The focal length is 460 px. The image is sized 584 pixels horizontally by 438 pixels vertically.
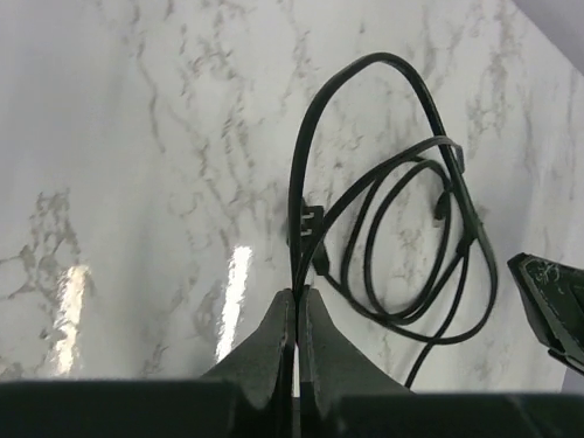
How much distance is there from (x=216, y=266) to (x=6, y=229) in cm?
9.7

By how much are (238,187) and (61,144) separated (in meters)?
0.087

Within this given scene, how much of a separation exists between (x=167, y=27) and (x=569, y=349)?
0.325m

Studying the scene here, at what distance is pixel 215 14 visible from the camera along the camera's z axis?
0.223 m

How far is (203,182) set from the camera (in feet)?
0.757

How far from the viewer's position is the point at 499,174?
41.6 centimetres

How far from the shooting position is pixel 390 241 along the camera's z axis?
0.330 metres

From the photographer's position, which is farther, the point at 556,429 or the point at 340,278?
the point at 340,278

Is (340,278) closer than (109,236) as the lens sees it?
No

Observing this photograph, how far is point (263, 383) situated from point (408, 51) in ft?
0.944

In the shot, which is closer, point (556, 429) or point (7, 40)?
point (556, 429)

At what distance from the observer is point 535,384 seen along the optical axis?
553 millimetres

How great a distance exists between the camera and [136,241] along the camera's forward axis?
0.213 m

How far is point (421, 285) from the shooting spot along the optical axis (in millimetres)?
362

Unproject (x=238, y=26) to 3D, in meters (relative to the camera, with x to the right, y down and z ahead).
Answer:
(-0.026, -0.095, 0.232)

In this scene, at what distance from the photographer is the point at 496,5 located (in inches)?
14.71

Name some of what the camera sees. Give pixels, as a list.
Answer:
- thin cable (293, 185)

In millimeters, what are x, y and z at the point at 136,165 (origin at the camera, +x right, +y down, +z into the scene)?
(-70, -24, 209)
